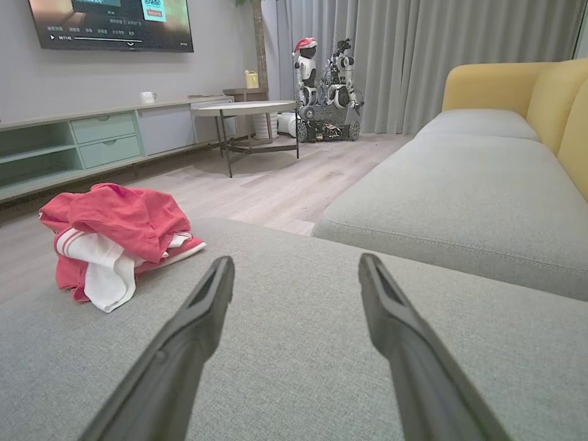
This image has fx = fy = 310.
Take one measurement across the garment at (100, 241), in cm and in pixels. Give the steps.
Physical size ≈ 19.2 cm
Endpoints: (55, 273), (169, 195)
Size in pixels = sqrt((169 - 55)^2 + (273 - 195)^2) = 138 px
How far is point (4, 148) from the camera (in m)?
1.736
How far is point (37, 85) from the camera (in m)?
1.868
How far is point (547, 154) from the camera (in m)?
1.062
